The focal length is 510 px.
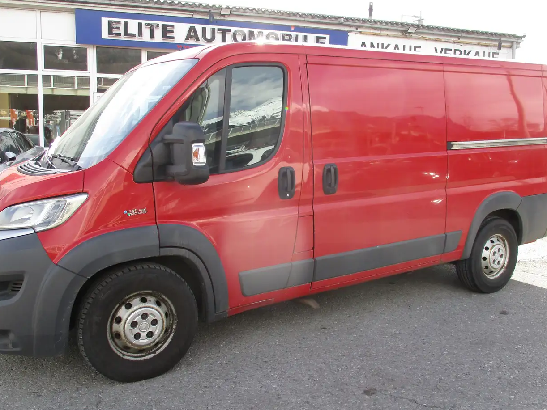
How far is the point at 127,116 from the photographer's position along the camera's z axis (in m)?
3.27

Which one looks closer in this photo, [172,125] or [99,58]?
[172,125]

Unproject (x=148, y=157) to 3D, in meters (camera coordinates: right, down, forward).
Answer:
(-0.75, -0.29, 3.07)

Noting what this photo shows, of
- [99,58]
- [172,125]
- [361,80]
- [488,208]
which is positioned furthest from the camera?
[99,58]

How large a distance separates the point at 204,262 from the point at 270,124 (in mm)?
1047

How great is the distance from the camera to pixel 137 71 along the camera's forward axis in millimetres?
3950

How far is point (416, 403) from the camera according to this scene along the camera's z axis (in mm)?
3026

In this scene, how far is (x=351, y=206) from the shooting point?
12.9 feet

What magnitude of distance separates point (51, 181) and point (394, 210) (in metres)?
2.59

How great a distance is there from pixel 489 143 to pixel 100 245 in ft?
11.8

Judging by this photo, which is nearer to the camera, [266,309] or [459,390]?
[459,390]

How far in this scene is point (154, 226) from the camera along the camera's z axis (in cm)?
310

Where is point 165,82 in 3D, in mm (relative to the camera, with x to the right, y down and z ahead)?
(-706, -801, 3336)

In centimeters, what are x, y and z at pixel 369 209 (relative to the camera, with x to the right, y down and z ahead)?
(76, 4, 405)

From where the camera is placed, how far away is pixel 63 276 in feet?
9.35

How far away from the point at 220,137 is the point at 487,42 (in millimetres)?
17681

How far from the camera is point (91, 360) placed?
3.03m

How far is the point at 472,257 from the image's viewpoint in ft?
16.2

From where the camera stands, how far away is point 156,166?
309cm

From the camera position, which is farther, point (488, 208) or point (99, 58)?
point (99, 58)

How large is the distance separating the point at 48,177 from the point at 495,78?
3.98m

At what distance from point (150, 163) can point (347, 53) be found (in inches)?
70.7

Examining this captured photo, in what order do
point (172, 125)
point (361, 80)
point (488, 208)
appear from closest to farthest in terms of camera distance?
point (172, 125) < point (361, 80) < point (488, 208)
